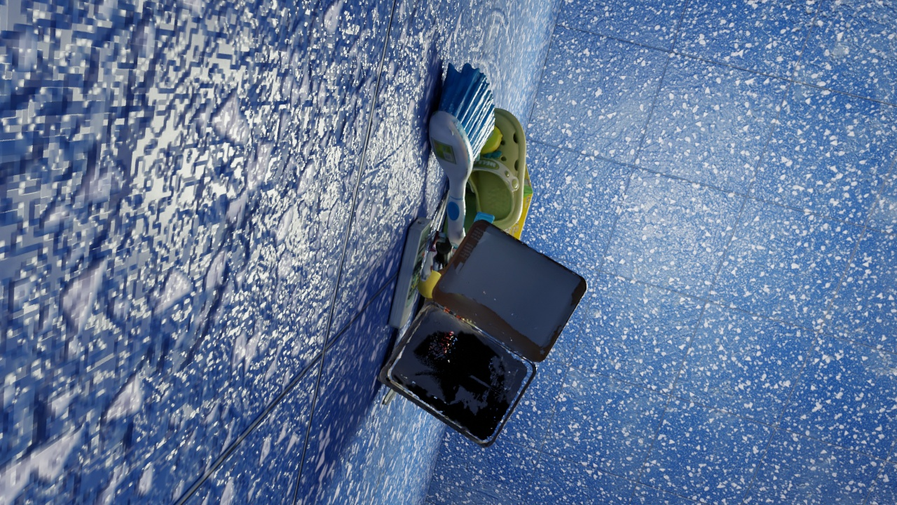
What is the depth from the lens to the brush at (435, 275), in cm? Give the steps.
Opposite edges: (486, 213), (421, 295)
Real size across the line of sight ≈ 16.3 cm
Size in the image = √((486 − 421)² + (295 − 213)²) = 105 px
Focal length ≈ 640 px
Depth = focal length × real size ÷ size in the image = 640 × 16.3 ÷ 105 = 99.4 cm
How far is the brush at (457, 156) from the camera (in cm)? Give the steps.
Opposite edges: (489, 83), (448, 239)
Real size across the line of sight ≈ 20.0 cm
Size in the image = √((489 − 448)² + (239 − 83)²) = 161 px
Depth = focal length × real size ÷ size in the image = 640 × 20.0 ÷ 161 = 79.5 cm
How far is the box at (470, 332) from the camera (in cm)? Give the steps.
Opposite edges: (538, 251), (435, 417)
Real size across the line of sight ≈ 26.2 cm
Size in the image = √((538 − 435)² + (417 − 251)²) = 195 px
Depth = focal length × real size ÷ size in the image = 640 × 26.2 ÷ 195 = 86.0 cm
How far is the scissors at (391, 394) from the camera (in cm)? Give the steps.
Opposite edges: (434, 271), (381, 404)
Real size across the line of sight ≈ 21.3 cm
Size in the image = √((434 − 381)² + (404 − 271)²) = 143 px
Depth = focal length × real size ÷ size in the image = 640 × 21.3 ÷ 143 = 95.3 cm
